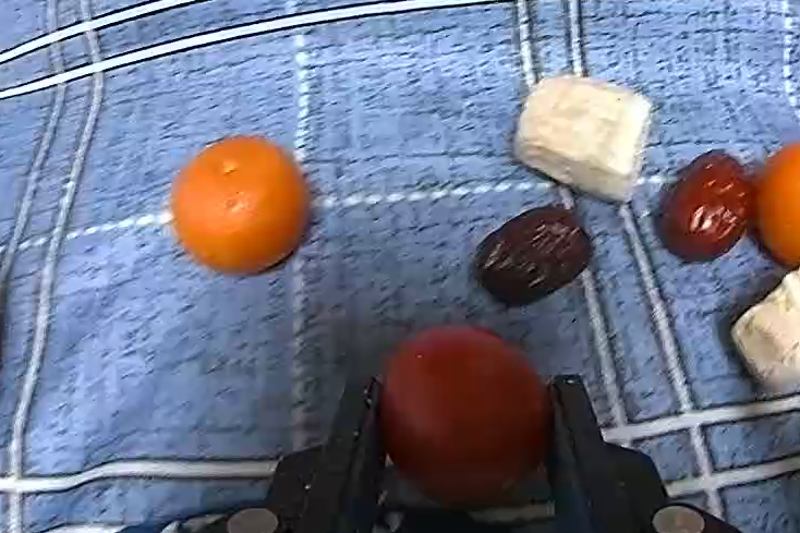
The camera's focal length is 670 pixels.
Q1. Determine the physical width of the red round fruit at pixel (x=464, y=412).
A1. Somewhere near 29 millimeters.

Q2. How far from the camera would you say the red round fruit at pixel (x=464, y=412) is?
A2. It's about 104 millimeters away.

